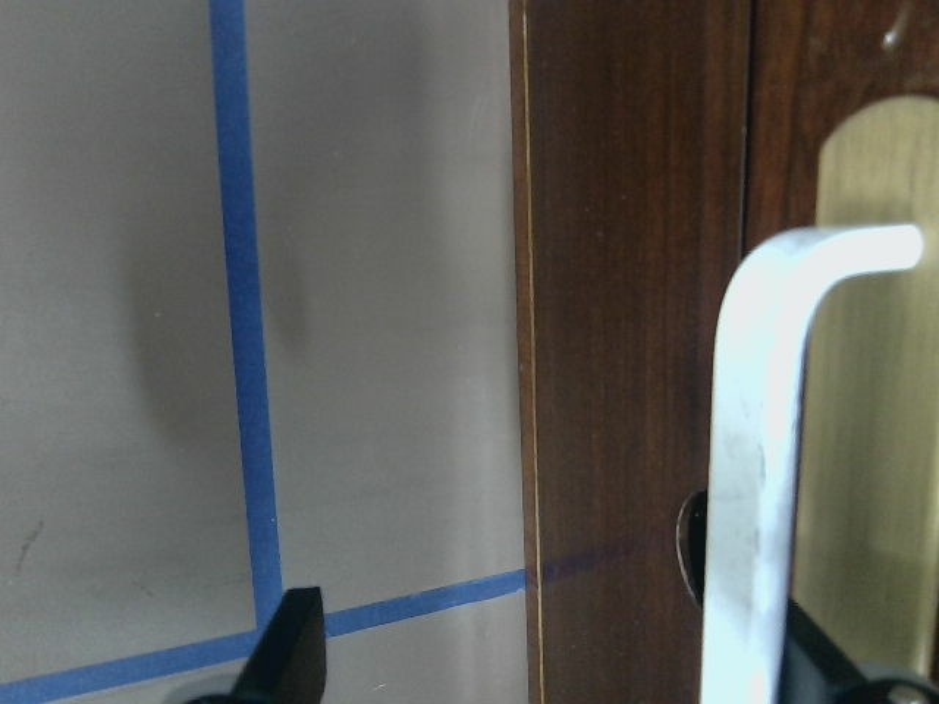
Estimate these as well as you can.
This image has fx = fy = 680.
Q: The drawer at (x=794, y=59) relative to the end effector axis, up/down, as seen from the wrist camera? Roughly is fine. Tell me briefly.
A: Jog 5 in up.
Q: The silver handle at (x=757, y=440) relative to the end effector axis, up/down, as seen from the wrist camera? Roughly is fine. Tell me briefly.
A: Jog 2 in up.
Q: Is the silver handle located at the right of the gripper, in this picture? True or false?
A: true
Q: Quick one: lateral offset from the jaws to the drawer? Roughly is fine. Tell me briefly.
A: My estimate is 2 in to the right.
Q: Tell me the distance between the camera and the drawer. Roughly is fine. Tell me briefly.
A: About 6 in.
